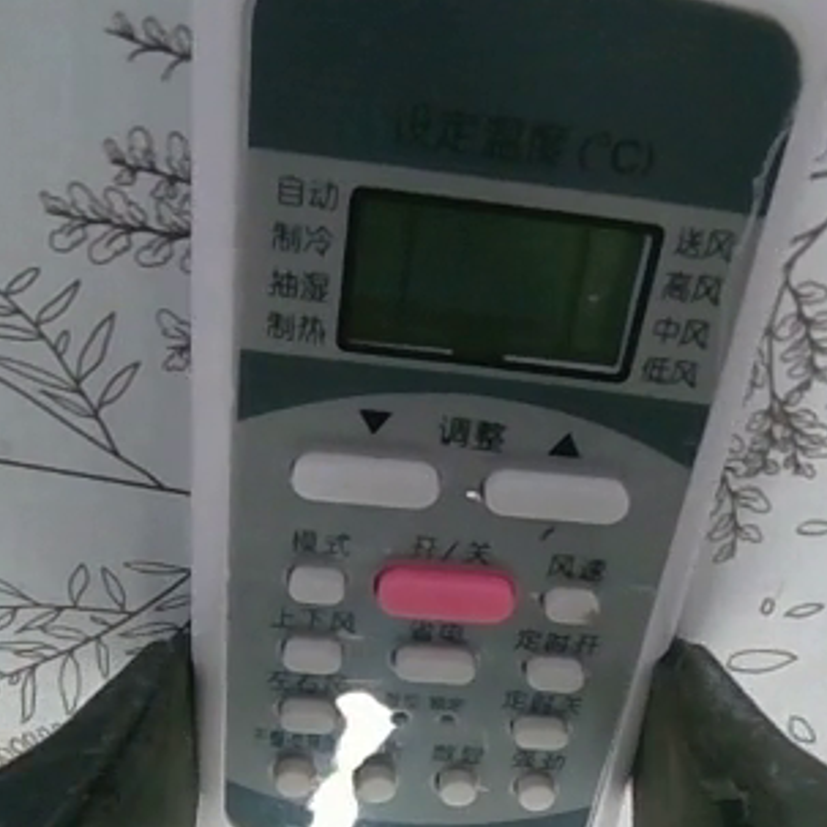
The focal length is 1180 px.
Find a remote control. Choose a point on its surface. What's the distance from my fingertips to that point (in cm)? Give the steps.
Where the fingertips would meet: pixel (435, 671), depth: about 14.9 cm
Remote control: pixel (500, 75), depth: about 9.4 cm
Ahead = object depth - fingertip depth = 9.4 - 14.9 = -5.5 cm
Right of the fingertips: about 0.6 cm
Down from the fingertips: about -5.5 cm
Distance = sqrt(ahead^2 + right^2 + down^2) = sqrt((-5.5)^2 + 0.6^2 + (-5.5)^2) = 7.8 cm
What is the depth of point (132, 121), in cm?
11.3
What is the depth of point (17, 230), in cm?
11.9
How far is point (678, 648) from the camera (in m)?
0.140
